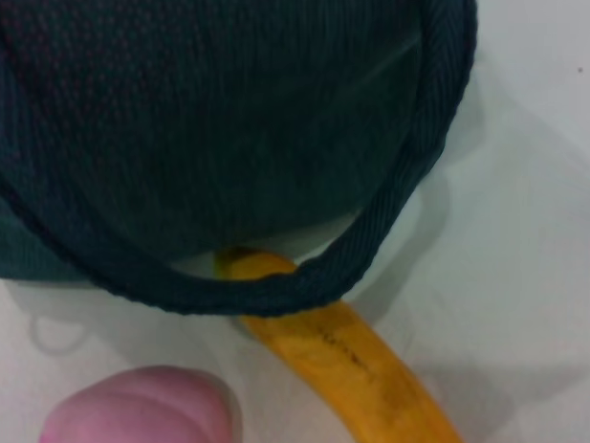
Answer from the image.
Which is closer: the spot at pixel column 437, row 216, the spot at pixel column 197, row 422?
the spot at pixel column 197, row 422

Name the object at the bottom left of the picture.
A rounded pink object, partly cut off

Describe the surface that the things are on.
They are on a plain, smooth, whitish surface.

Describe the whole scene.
A dark teal or navy fabric item, which looks like a bag with a strap or handle, fills the upper left of the view. A yellow-orange banana-like object with dark specks extends from beneath the strap toward the bottom edge, and a rounded pink object is partly visible at the lower left. Everything is on a pale, plain surface.

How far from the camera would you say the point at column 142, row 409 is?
20.8 cm

